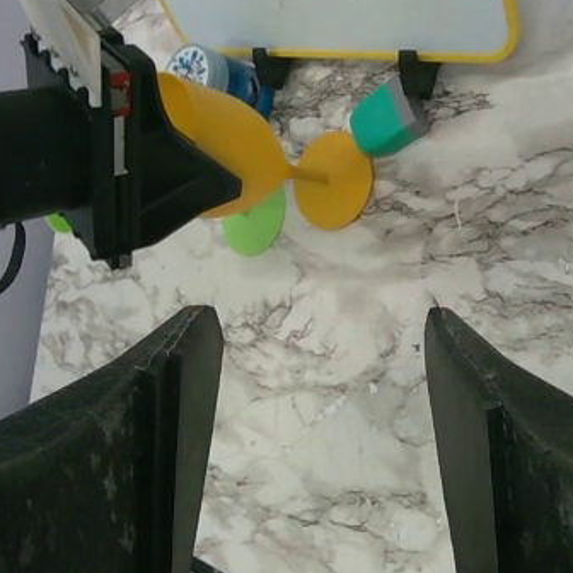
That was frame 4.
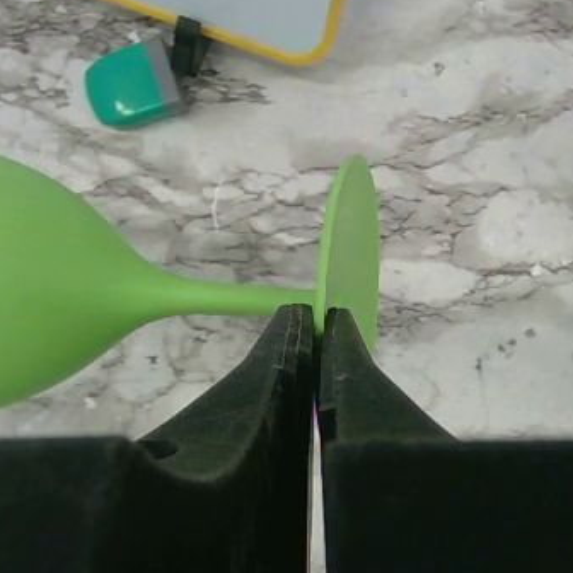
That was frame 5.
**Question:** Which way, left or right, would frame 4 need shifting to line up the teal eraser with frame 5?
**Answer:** left

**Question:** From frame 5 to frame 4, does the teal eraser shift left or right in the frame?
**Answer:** right

